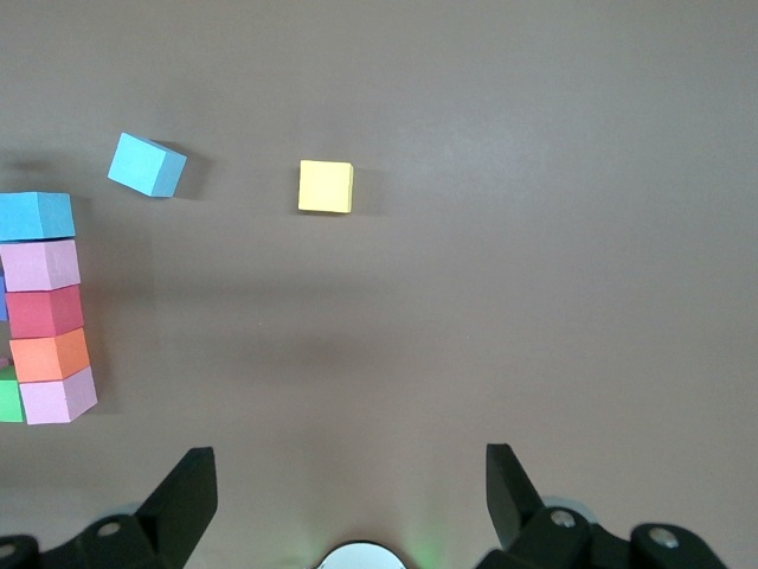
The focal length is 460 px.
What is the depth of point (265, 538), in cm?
72.1
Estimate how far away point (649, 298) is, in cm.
64.1
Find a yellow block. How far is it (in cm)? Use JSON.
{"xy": [325, 180], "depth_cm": 56.6}
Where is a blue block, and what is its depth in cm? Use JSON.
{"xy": [146, 166], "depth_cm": 56.6}
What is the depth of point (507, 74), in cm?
59.5
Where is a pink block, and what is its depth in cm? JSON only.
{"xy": [51, 402], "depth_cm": 62.0}
